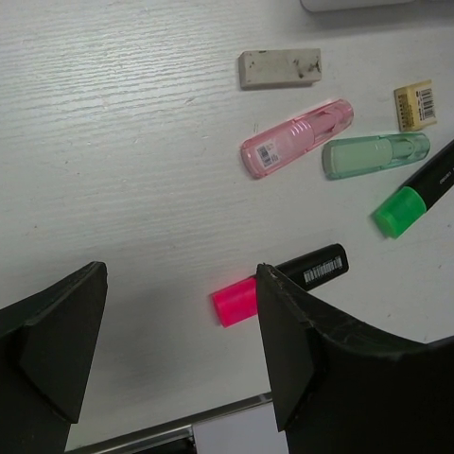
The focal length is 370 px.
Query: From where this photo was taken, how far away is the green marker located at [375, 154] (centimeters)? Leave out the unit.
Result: 26.5
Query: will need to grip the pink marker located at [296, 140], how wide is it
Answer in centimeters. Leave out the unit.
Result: 2.6
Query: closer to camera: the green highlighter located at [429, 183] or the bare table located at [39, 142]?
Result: bare table
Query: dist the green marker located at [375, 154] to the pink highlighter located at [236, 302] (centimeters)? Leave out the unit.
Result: 14.5
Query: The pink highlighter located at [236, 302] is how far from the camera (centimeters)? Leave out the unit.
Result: 25.8
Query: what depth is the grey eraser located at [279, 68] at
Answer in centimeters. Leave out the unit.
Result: 24.0
